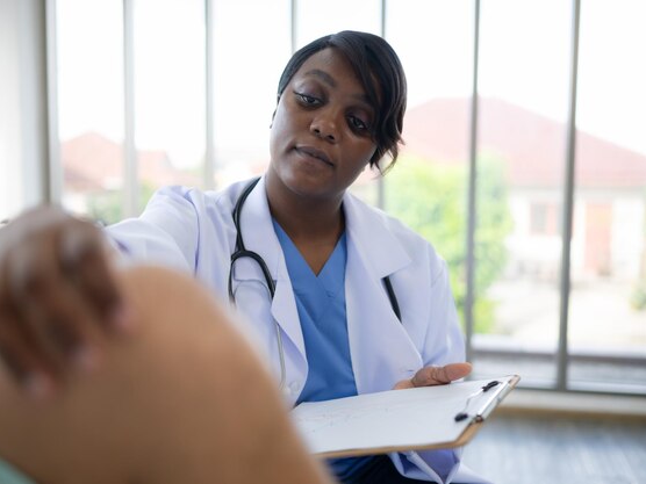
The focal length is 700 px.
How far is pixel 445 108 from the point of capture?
109 inches

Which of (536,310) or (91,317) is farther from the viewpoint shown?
(536,310)

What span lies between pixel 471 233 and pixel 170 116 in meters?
1.35

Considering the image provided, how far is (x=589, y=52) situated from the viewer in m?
2.66

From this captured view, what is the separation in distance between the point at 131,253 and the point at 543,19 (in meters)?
2.31

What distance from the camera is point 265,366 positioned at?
1.27ft

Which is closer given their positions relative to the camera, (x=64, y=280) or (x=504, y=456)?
(x=64, y=280)

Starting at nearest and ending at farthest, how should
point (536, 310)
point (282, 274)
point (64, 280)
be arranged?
1. point (64, 280)
2. point (282, 274)
3. point (536, 310)

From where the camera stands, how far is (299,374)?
3.23 ft

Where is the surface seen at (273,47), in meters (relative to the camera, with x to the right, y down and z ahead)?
(-0.20, -0.80, 2.83)

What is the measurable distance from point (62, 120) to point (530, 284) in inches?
84.4

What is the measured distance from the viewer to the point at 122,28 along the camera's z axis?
295 centimetres

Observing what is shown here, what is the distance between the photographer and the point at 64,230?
13.4 inches

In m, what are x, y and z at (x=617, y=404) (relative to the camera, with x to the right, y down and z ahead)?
(1.14, 0.63, 2.72)

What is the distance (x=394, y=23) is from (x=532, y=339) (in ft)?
4.61

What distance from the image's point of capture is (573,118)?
8.73 ft

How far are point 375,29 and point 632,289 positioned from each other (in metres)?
1.45

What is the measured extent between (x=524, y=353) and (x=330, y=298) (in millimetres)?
2101

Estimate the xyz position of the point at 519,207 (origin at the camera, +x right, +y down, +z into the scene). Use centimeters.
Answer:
(80, -14, 284)

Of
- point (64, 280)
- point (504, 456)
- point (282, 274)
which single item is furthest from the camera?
point (504, 456)

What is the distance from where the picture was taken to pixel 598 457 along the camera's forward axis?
232 cm

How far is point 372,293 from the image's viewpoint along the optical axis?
3.59 feet

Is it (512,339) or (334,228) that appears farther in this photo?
(512,339)
